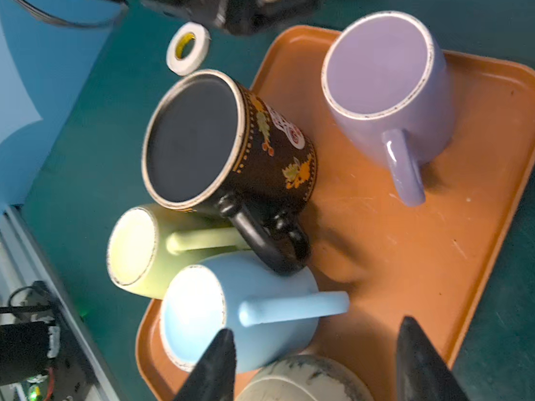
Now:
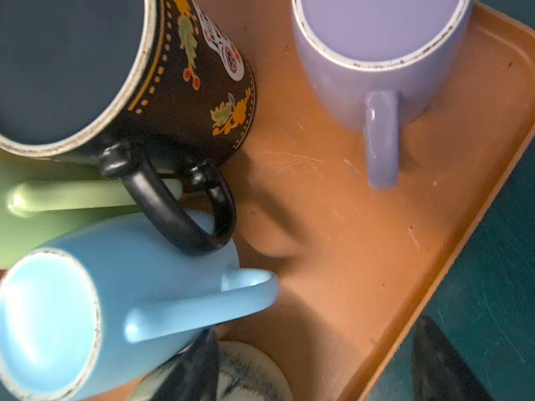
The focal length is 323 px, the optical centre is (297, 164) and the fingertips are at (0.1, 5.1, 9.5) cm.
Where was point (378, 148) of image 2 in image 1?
[401, 175]
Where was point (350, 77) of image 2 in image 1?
[367, 127]
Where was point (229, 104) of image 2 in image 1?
[296, 165]
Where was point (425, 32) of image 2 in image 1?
[409, 86]
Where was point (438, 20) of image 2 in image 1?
[415, 77]
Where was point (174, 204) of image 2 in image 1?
[264, 233]
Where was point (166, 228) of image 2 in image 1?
[260, 250]
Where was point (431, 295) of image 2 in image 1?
[480, 295]
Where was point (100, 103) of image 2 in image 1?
[217, 170]
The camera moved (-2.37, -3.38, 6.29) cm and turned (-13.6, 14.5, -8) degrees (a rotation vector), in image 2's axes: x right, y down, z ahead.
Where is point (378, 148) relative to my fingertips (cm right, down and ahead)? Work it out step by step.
Same point in image 1: (401, 175)
Lens distortion: small
Without the rotation = (401, 175) rotated by (13.6, -14.5, 8) degrees = (320, 107)
Shift in x = 320 - 378 = -58 px
Pixels from centre = 320 - 297 = 23 px
Depth = (focal length * move right - pixels from centre * move ahead) / shift = (323 * (-2.37) - 23 * 6.29) / (-58) = (-765.51 - 144.67) / (-58) = -910.18 / (-58) = 15.7 cm
Right of the camera = (x - centre x) * depth / focal length = (378 - 297) * 15.7 / 323 = 3.9 cm
Down from the camera = (y - centre y) * depth / focal length = (148 - 164) * 15.7 / 323 = -0.8 cm
From the fingertips = (right, down, depth) - fingertips = (3.9, -0.8, 15.7) - (0.1, 5.1, 9.5) = (3.8, -5.9, 6.2) cm
Between the fingers? no
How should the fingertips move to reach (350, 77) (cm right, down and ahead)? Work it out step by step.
Same point in image 1: (367, 127)
Lens distortion: small
Without the rotation = (367, 127) rotated by (13.6, -14.5, 8) degrees = (296, 52)
Shift in x = 296 - 350 = -54 px
Pixels from centre = 296 - 297 = -1 px
Depth = (focal length * move right - pixels from centre * move ahead) / shift = (323 * (-2.37) - (-1) * 6.29) / (-54) = (-765.51 - (-6.29)) / (-54) = -759.22 / (-54) = 14.1 cm
Right of the camera ≈ 2.3 cm
Down from the camera ≈ -3.5 cm
From the fingertips = (right, down, depth) - fingertips = (2.3, -3.5, 14.1) - (0.1, 5.1, 9.5) = (2.2, -8.6, 4.6) cm
Between the fingers? no
